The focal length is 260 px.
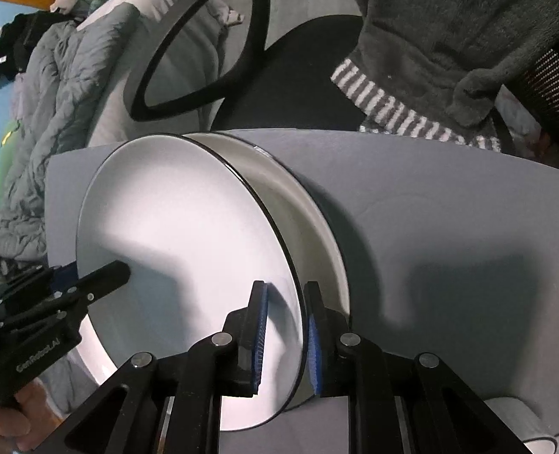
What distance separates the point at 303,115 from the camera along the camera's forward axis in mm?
337

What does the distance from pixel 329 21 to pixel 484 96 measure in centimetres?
24.6

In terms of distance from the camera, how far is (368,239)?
0.12 m

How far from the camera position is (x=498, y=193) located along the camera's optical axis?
0.311ft

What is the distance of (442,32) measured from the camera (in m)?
0.18

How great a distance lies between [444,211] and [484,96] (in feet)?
0.74

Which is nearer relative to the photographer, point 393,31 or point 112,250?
point 112,250

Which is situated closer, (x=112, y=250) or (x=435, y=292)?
(x=435, y=292)

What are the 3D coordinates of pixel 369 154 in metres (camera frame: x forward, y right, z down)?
(0.119, 0.044, -0.035)

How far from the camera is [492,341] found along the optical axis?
100mm

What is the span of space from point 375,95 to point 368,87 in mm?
15

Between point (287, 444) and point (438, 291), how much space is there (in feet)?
0.57

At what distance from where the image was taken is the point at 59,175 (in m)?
0.26

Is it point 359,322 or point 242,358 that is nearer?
point 242,358

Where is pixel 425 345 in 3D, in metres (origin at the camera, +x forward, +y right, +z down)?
(0.117, 0.080, 0.066)

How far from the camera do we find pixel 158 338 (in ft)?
0.52

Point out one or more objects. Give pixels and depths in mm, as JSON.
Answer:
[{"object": "deeper white dish", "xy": [314, 213], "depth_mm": 116}]

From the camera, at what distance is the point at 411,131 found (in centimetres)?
27.0
